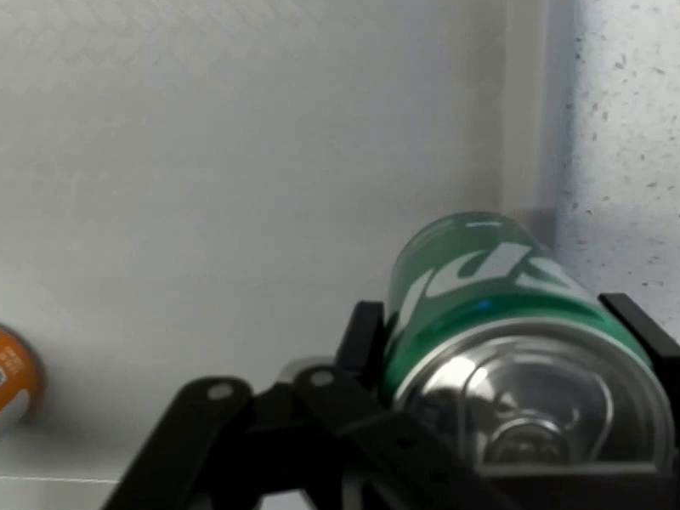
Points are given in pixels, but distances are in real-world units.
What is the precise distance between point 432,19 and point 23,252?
0.688 feet

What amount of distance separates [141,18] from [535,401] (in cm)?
21.3

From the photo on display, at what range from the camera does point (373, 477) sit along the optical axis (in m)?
0.089

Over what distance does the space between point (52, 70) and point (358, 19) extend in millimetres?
128

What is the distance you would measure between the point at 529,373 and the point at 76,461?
11.50 inches

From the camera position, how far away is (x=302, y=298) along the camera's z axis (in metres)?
0.285

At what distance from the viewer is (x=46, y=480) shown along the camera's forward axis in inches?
13.45

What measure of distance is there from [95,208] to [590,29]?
21.9cm

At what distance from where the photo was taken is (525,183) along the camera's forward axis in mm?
246

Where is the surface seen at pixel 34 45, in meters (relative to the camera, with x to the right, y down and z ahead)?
(-0.124, -0.085, 0.261)

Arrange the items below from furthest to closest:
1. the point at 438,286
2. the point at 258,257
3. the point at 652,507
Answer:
the point at 258,257 → the point at 438,286 → the point at 652,507

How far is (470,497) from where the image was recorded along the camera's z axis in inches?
3.10

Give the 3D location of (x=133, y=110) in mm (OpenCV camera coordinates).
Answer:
(-86, -60, 264)

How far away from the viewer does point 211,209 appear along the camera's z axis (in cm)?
27.5

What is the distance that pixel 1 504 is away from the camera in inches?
13.30

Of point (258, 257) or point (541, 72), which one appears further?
point (258, 257)

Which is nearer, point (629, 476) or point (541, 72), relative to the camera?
point (629, 476)

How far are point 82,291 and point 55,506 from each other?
124 millimetres

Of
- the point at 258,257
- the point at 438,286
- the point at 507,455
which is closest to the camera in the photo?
the point at 507,455

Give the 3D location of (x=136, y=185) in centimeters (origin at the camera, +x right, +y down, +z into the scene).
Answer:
(-8.8, -3.0, 27.6)

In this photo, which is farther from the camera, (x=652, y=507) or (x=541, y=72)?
(x=541, y=72)

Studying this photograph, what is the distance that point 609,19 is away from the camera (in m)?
0.228

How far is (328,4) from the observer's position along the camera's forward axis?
23.9 cm
